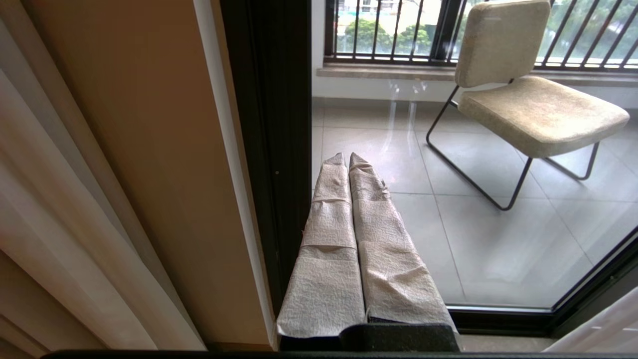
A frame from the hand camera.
The distance between the lens and the point at 115,53 is 395 millimeters.
How much farther the point at 178,201 is than the point at 73,37 from the camera: 189 millimeters.
The point at 76,30 has a depth from the camera of 377 millimeters.
Looking through the camera, the point at 190,333 is about 760 millimeters away.
The direct distance between the point at 26,121 and the point at 115,53 works out to 123 millimeters.
As for the point at 26,121 and the point at 234,114, the farther away is the point at 234,114.
